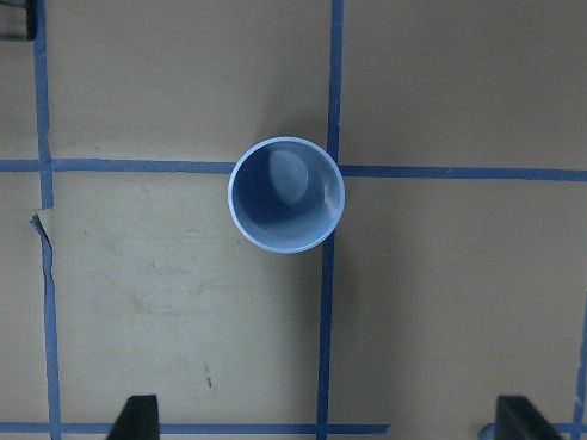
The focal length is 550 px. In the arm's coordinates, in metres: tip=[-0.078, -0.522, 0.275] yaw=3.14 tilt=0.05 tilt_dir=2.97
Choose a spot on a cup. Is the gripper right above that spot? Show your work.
Cup: pixel (285, 184)
Spot straight below the gripper: (282, 250)
Gap right in the image ≈ 0.007 m
Gap up in the image ≈ 0.042 m
Image right, in the arm's axes = (cos(yaw), sin(yaw)) = (cos(3.14), sin(3.14)) = (-1.000, 0.002)
Image up, in the arm's axes = (-sin(yaw), cos(yaw)) = (-0.002, -1.000)
Move = gap right × image right + gap up × image up = 0.007 × (-1.000, 0.002) + 0.042 × (-0.002, -1.000) = (-0.007, -0.042) m
Target = tip + move = (-0.078, -0.522) + (-0.007, -0.042) = (-0.085, -0.564) m
Length of the move = √((-0.007)² + (-0.042)²) = 0.043 m
Lined up (within 0.02 m)? 0.043 ≥ 0.02, so no
